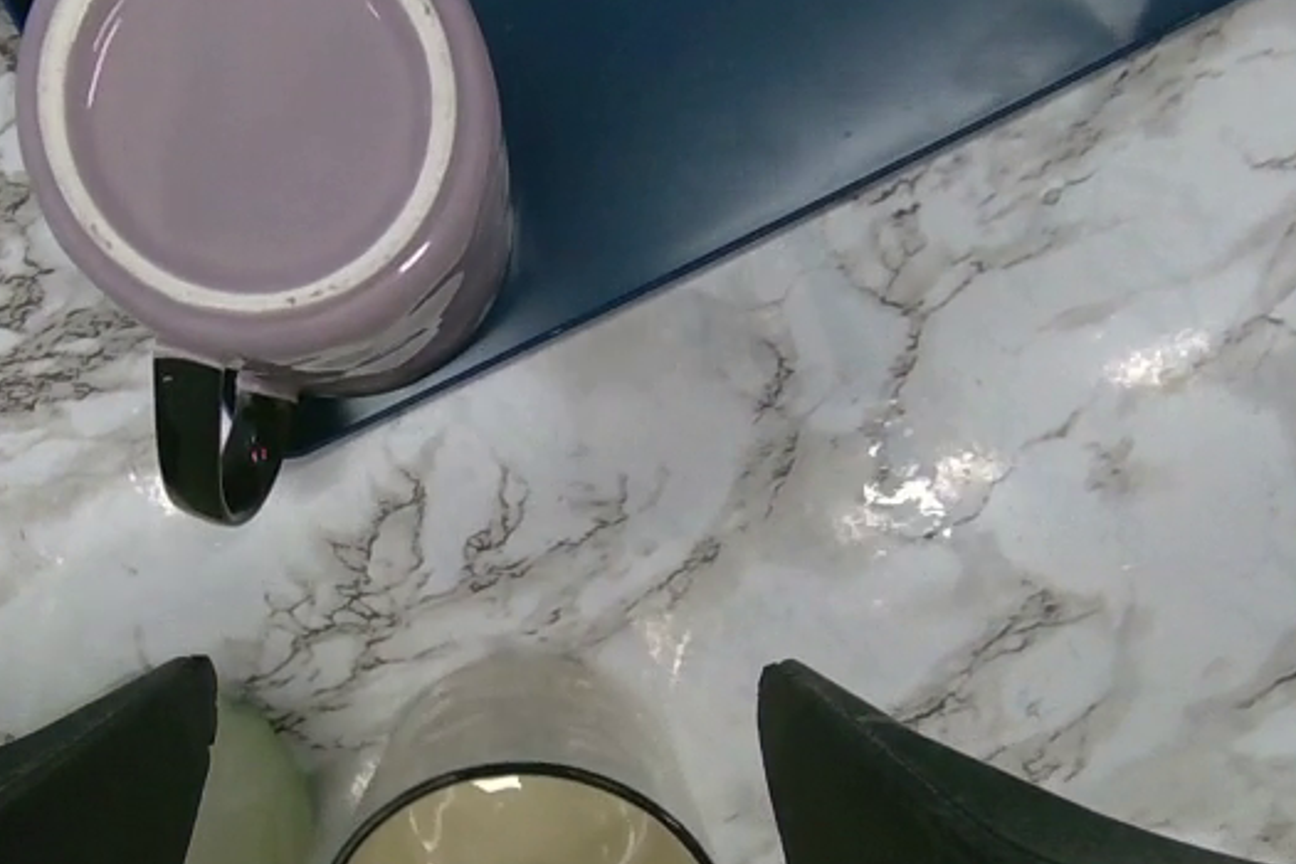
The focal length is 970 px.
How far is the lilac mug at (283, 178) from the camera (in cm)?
16.8
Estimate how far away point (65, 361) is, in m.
0.260
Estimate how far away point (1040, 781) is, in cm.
27.8
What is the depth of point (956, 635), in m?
0.270
